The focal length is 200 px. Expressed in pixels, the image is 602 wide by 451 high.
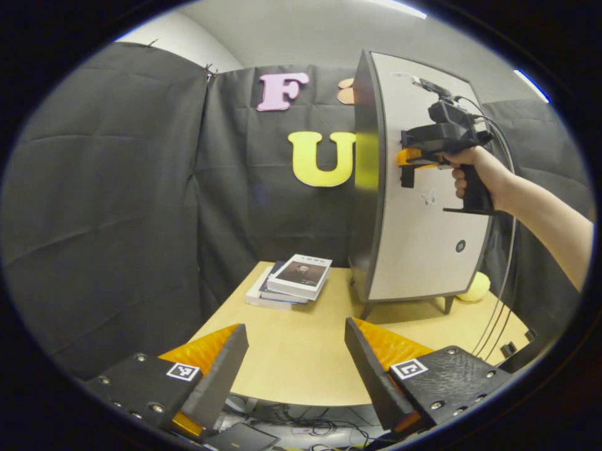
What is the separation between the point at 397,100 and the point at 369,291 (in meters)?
0.614

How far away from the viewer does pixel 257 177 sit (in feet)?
3.191

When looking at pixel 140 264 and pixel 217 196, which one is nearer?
pixel 140 264

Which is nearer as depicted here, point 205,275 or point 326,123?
point 326,123

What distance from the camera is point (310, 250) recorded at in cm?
104.5

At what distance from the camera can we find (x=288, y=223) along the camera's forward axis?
1017mm

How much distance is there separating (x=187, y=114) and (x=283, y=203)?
2.547ft

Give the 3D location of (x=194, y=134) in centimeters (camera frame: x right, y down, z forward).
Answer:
(-56.3, -55.2, 85.5)

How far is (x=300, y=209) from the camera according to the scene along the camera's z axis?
39.05 inches

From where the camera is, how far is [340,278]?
2.969 feet

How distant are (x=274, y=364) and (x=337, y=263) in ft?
2.358

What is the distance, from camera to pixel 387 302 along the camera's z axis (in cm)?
68.6

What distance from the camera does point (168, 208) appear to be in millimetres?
784

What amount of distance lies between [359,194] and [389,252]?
29.4 cm

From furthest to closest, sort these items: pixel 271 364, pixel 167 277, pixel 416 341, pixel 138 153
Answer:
pixel 167 277, pixel 138 153, pixel 416 341, pixel 271 364

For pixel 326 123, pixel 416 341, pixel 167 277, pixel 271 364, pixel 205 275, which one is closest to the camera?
pixel 271 364

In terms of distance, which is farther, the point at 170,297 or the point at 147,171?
the point at 170,297

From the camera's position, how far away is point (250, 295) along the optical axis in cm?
68.0

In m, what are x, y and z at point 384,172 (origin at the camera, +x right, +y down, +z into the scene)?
(0.202, -0.146, 0.442)

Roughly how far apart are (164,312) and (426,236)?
1.137 metres

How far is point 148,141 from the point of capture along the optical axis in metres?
0.617

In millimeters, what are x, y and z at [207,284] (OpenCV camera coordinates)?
(-574, 410, 1089)

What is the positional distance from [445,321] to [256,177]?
1114 millimetres
